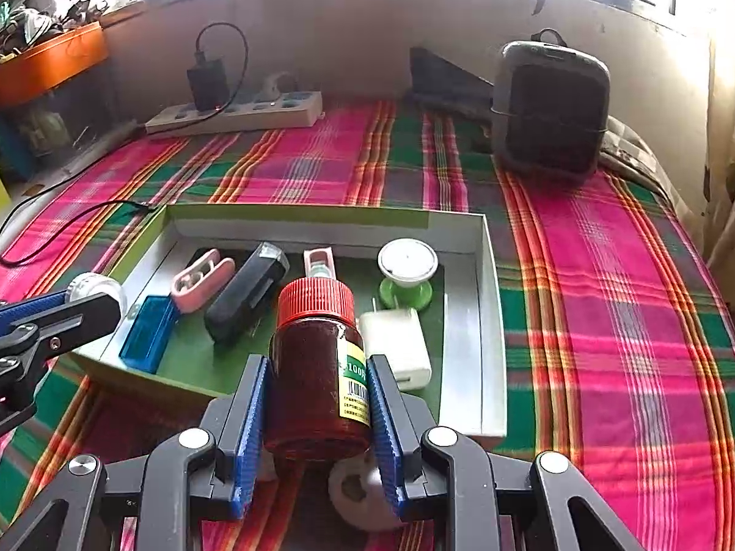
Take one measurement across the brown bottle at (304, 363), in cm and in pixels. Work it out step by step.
True size ≈ 2.8 cm
Opposite edges: (271, 362), (365, 366)
Apparent size = √((365 - 271)² + (366 - 362)²) = 94 px
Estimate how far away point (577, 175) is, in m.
0.295
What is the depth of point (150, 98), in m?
0.585
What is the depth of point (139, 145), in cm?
50.2
